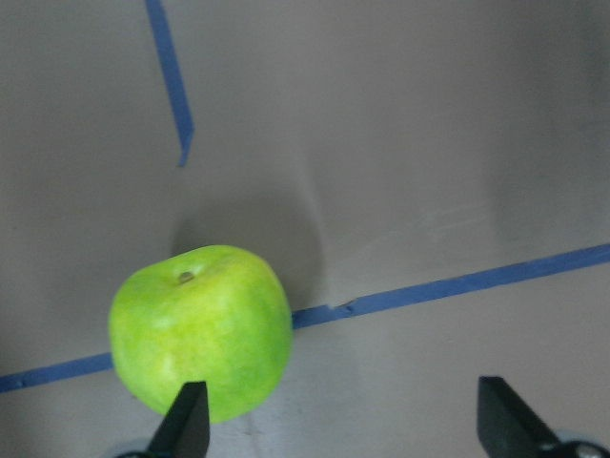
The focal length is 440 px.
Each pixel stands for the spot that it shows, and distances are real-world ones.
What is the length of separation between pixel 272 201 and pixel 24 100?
0.156 m

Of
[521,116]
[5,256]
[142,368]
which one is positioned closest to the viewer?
[142,368]

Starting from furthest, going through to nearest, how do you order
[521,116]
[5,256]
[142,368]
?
[5,256], [521,116], [142,368]

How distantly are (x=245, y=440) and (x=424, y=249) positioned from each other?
15.1 centimetres

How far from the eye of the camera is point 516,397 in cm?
12.8

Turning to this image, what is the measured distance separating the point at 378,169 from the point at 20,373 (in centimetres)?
24.6

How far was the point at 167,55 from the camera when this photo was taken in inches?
9.70

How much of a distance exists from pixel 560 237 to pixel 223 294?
178 mm

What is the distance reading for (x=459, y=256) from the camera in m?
0.241

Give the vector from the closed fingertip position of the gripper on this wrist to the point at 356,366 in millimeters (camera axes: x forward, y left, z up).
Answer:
(90, -16, -20)

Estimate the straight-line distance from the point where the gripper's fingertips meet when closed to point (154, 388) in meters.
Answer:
0.088

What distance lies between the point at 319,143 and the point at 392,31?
7.0 centimetres

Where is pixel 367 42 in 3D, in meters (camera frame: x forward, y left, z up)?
(0.237, -0.032, 0.100)

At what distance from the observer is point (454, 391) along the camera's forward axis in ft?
0.808

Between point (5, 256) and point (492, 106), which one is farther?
point (5, 256)

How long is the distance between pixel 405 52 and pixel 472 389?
0.187 metres

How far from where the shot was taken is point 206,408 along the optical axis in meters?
0.144

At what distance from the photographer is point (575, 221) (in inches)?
9.25

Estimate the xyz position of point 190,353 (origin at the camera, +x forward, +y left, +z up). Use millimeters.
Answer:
(193, 51, -54)

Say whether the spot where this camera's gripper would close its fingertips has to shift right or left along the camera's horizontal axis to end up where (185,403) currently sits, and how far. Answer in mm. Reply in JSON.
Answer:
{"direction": "left", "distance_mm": 47}

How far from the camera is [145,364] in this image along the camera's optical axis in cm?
19.6

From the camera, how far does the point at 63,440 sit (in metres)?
0.268

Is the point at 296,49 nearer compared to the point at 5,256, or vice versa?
the point at 296,49

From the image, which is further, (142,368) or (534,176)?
(534,176)

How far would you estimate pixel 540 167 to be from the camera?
23.4cm

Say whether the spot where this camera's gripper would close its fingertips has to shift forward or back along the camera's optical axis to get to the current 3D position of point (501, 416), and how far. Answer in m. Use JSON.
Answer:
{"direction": "back", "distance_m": 0.033}

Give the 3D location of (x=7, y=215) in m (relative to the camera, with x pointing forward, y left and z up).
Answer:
(0.261, 0.177, 0.008)
